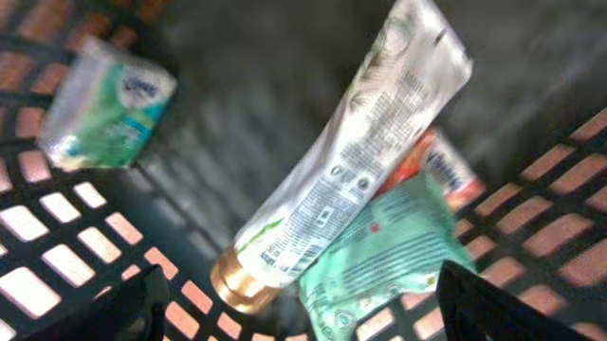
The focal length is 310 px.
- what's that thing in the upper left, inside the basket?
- a small green and white packet
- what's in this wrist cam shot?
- A close-up of a dark basket with slotted sides holding a silvery tube with a gold cap and a few small, shiny packets, with dark gripper tips at the bottom edge.
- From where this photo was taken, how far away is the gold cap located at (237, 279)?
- 187 mm.
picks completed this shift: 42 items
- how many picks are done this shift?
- 42 items have been picked this shift.
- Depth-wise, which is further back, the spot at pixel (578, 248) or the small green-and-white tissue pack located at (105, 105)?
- The small green-and-white tissue pack located at (105, 105).
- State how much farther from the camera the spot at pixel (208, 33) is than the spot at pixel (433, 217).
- 40 mm.
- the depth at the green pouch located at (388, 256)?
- 173 mm.
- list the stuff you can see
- A silvery tube with a gold cap, two green packets, a red-and-white item, a slotted basket and dark gripper tips.
